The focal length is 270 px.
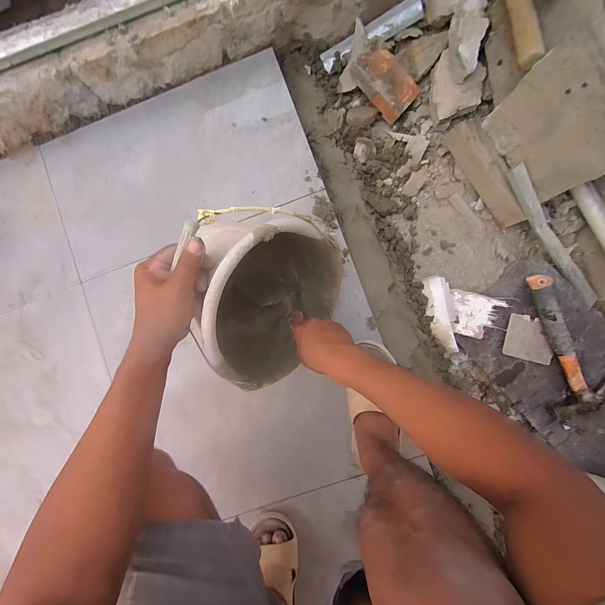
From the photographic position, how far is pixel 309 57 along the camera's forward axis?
631 mm

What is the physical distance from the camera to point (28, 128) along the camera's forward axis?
0.606 m

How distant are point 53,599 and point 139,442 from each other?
11.3 cm

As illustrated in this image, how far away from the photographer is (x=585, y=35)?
370 millimetres

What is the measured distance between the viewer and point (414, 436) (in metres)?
0.296

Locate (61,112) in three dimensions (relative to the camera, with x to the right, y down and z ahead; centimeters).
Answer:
(-53.6, -42.2, 59.7)

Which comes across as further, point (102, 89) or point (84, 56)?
point (102, 89)

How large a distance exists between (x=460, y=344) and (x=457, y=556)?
1.567 feet

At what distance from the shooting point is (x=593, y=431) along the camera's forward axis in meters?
0.547

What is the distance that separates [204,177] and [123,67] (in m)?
0.260

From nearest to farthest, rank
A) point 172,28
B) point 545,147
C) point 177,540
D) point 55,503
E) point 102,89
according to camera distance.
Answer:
point 55,503
point 177,540
point 545,147
point 172,28
point 102,89

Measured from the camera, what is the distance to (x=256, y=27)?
0.565 meters

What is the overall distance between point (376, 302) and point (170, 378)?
48.9cm

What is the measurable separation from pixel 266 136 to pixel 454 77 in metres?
0.396

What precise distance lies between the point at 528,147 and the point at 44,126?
3.325 feet

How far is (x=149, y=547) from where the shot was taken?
1.028 ft

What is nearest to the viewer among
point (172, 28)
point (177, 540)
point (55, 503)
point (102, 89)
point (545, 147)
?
point (55, 503)

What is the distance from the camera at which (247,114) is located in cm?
60.1

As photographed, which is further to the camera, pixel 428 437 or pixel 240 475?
pixel 240 475

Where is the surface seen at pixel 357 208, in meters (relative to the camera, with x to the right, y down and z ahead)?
(0.127, -0.216, 0.619)

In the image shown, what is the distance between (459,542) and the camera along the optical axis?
0.639 ft

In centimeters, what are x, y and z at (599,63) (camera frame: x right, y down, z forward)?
(42.2, -34.0, 38.1)

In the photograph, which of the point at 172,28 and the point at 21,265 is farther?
the point at 21,265
